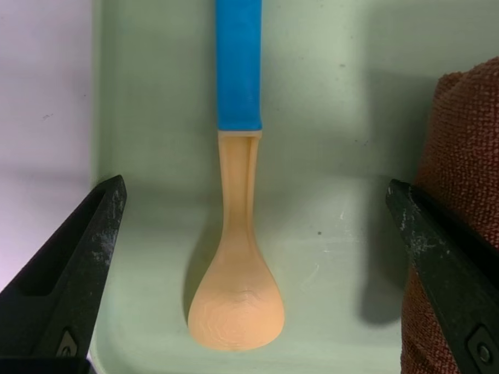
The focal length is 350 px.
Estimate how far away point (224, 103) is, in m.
0.118
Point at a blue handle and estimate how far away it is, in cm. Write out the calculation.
Position in the image: (243, 83)
Edges: (217, 65), (260, 65)
Size in pixels = 260 - 217 = 43 px
True size ≈ 1.4 cm
Depth = focal length * true size / size in pixels = 350 * 1.4 / 43 = 11.4 cm
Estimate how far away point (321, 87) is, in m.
0.128
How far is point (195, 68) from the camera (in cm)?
12.3
